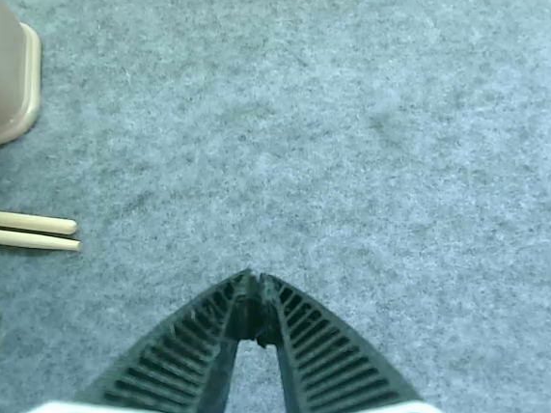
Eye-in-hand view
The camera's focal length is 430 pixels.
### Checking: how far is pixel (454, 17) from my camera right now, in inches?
The depth is 9.1 in.

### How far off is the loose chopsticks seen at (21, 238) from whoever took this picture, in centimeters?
Roughly 17.4 cm from the viewpoint.

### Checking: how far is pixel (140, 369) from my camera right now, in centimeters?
Approximately 8.5 cm.

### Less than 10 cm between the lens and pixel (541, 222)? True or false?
False

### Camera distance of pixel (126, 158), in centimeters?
Roughly 19.4 cm.

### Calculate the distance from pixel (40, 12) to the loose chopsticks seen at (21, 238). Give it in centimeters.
I get 13.2 cm.

